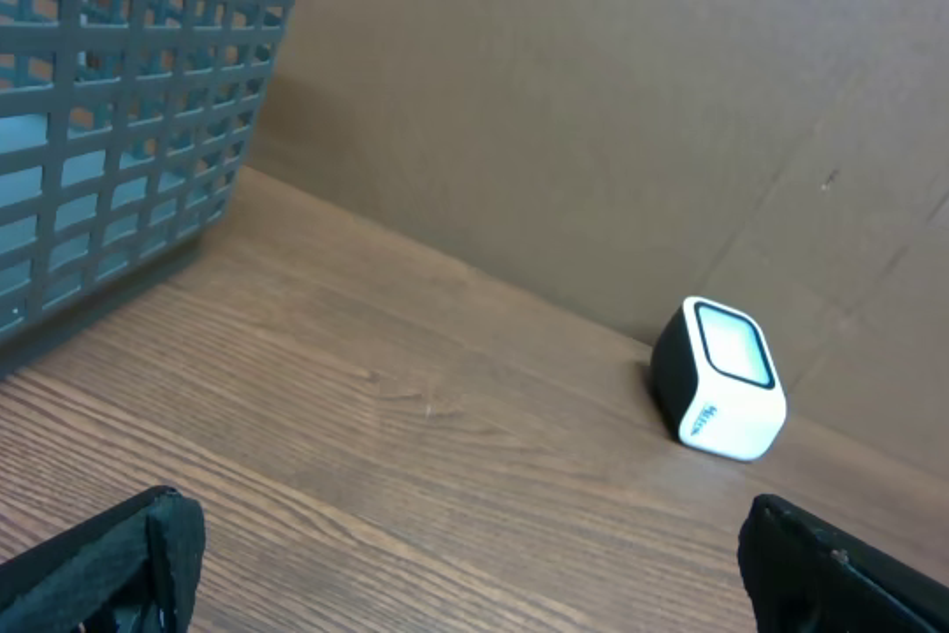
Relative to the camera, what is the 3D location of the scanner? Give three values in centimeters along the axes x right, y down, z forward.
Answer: (21.1, 5.1, 46.7)
